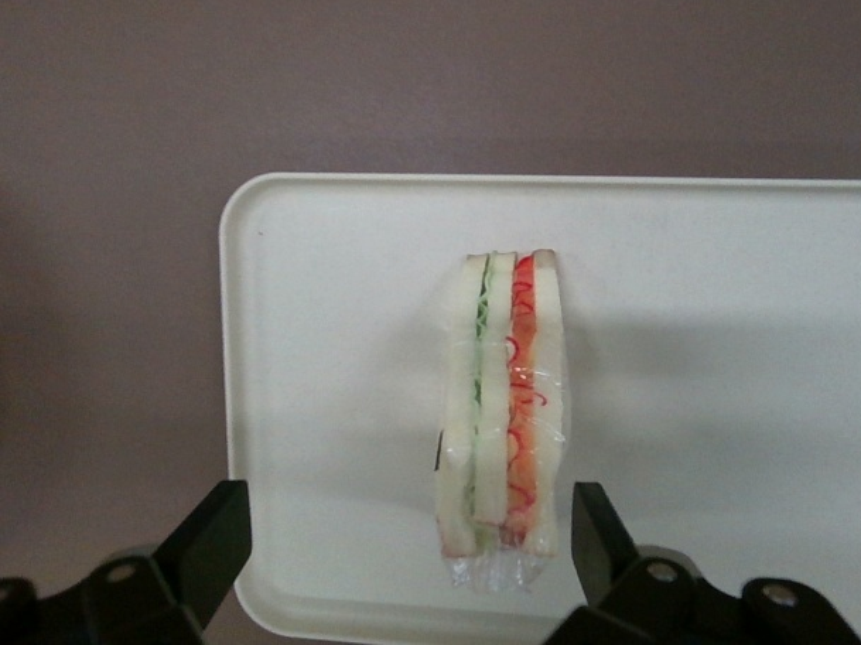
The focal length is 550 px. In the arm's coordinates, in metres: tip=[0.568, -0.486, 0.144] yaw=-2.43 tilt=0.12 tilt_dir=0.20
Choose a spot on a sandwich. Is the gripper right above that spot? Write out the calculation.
Sandwich: at (504, 406)
Spot straight below the gripper: (445, 413)
Gap right in the picture ≈ 0.026 m
Gap up in the picture ≈ 0.004 m
Picture right, in the arm's axes = (cos(yaw), sin(yaw)) = (cos(-2.43), sin(-2.43)) = (-0.757, -0.653)
Picture up, in the arm's axes = (-sin(yaw), cos(yaw)) = (0.653, -0.757)
Move = gap right × picture right + gap up × picture up = 0.026 × (-0.757, -0.653) + 0.004 × (0.653, -0.757) = (-0.017, -0.020) m
Goal = tip + move = (0.568, -0.486) + (-0.017, -0.020) = (0.551, -0.506) m
Distance to move = √((-0.017)² + (-0.020)²) = 0.026 m
Lined up (within 0.02 m)? 0.026 ≥ 0.02, so no
